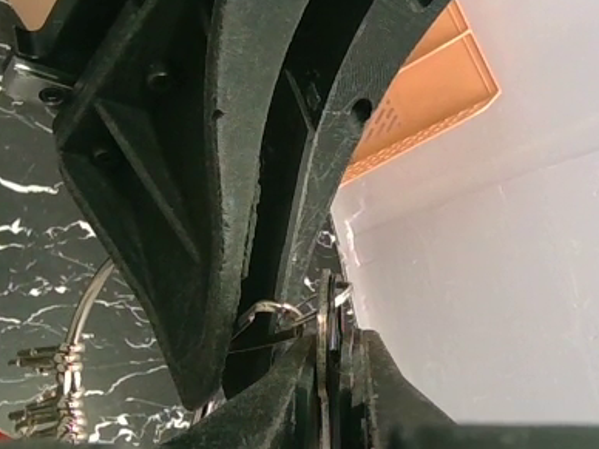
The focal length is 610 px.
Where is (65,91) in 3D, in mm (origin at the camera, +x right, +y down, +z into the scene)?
(-61, -35, 171)

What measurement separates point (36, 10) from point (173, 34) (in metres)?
0.511

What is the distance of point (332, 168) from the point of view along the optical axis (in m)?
0.160

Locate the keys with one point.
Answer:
(45, 369)

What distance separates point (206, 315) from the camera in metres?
0.144

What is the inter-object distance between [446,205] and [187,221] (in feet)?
2.189

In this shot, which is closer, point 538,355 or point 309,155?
point 309,155

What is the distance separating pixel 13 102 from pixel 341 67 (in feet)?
1.637

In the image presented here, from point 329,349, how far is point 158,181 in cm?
6.0

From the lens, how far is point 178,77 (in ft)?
0.521

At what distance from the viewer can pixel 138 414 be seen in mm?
548

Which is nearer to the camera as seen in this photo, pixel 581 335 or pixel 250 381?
pixel 250 381

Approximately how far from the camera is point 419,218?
2.639ft

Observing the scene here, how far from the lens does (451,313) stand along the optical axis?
762 mm

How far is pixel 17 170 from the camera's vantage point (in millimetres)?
551

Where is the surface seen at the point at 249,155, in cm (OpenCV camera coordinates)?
(-1.1, -1.6, 14.3)

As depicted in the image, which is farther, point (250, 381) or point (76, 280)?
point (76, 280)

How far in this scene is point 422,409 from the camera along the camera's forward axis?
0.086m
